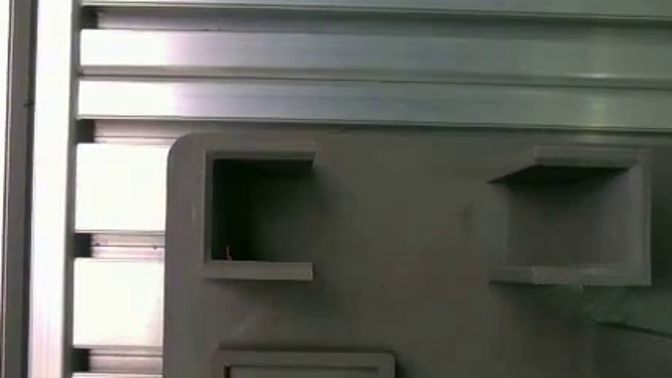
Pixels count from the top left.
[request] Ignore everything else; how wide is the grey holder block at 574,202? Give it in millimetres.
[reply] 47 millimetres
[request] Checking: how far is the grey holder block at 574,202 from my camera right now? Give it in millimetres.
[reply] 201 millimetres
